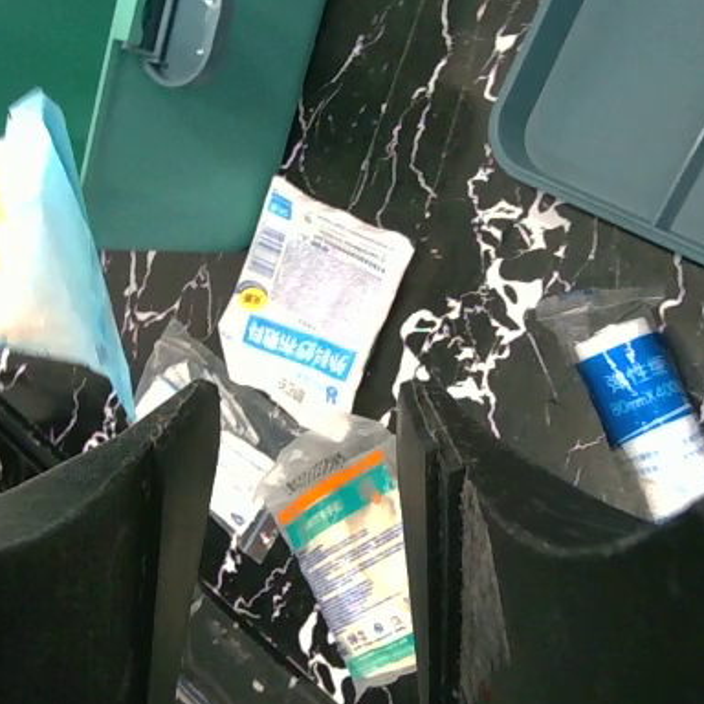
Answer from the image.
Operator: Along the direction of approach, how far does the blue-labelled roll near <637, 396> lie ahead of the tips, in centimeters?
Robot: About 5.9 cm.
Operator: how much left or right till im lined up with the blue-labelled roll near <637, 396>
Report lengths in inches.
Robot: Probably 4.5 in to the right.
